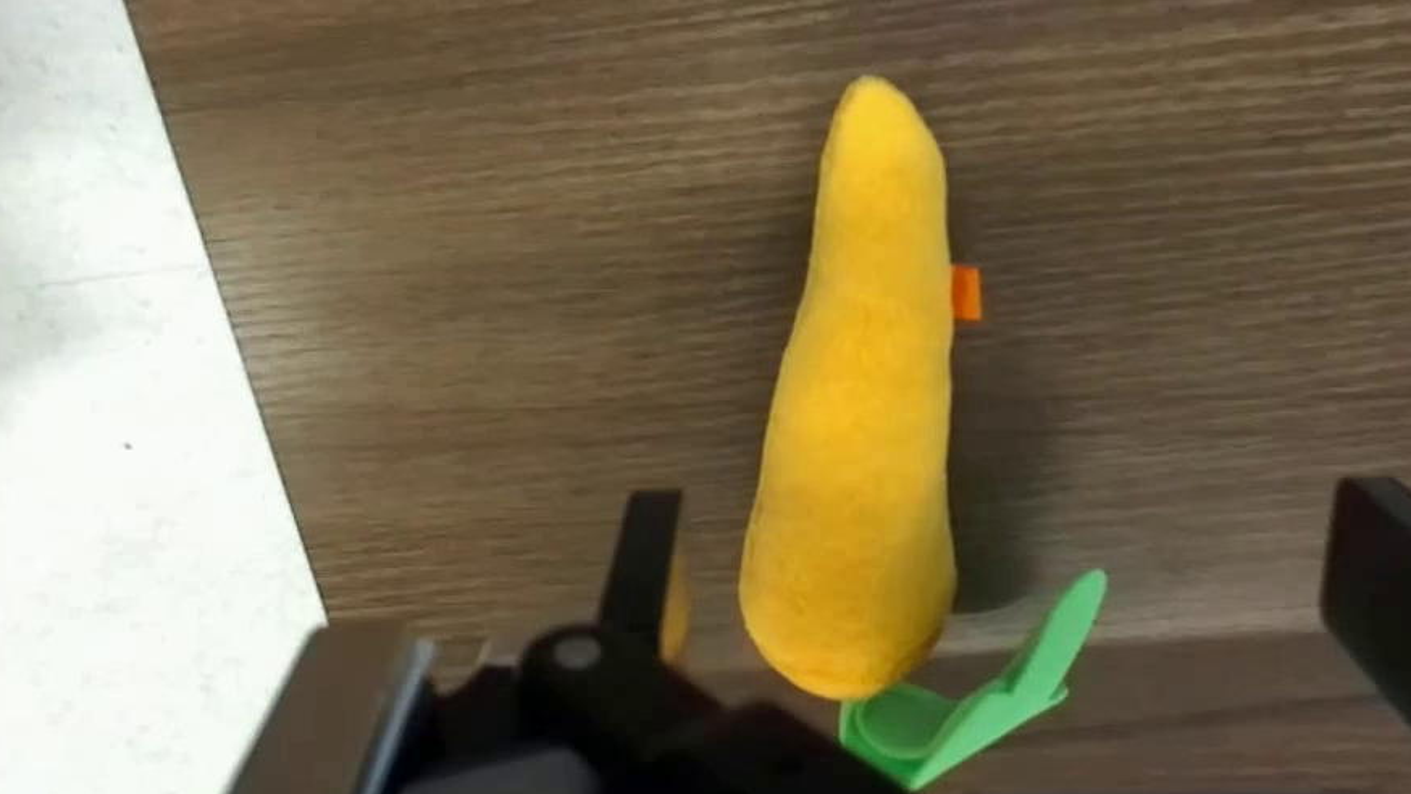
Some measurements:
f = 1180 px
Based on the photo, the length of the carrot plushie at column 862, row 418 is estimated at 3.8 inches.
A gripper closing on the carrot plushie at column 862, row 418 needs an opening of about 1.2 inches.
